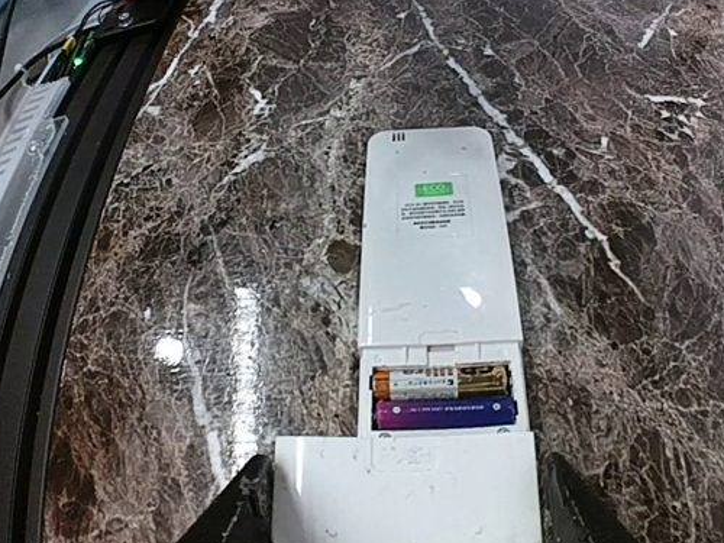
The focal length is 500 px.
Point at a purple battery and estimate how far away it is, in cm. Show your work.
Position in the image: (443, 414)
Edges: (375, 416), (516, 411)
Span in the image = √((516 − 375)² + (416 − 411)²) = 141 px
True span ≈ 4.3 cm
Depth = focal length × true span ÷ span in the image = 500 × 4.3 ÷ 141 = 15.2 cm
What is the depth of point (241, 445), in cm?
15.5
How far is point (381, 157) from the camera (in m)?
0.208
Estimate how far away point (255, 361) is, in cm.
17.4
